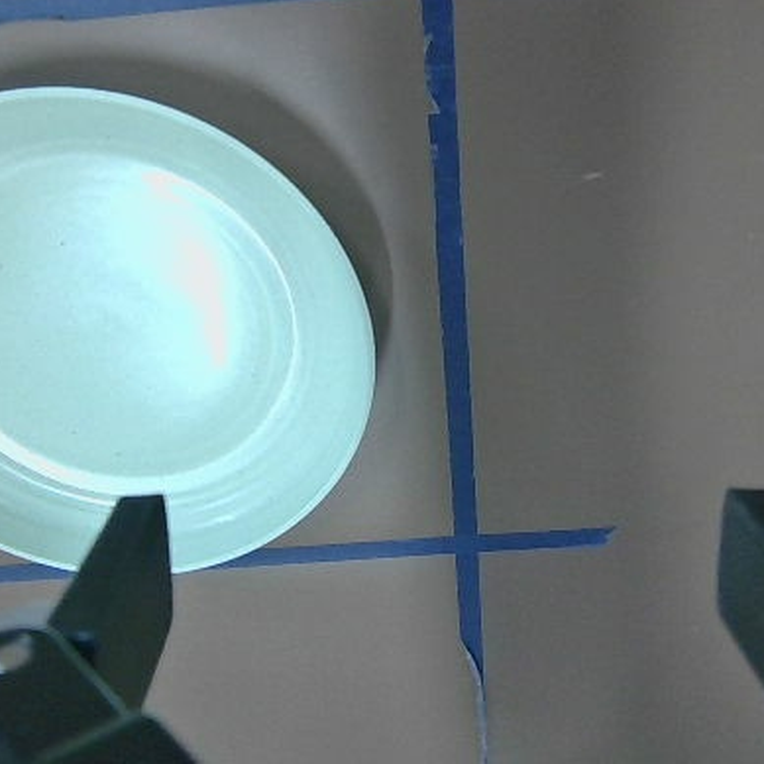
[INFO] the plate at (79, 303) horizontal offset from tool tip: left: 124 millimetres
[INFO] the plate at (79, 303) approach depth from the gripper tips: 176 millimetres
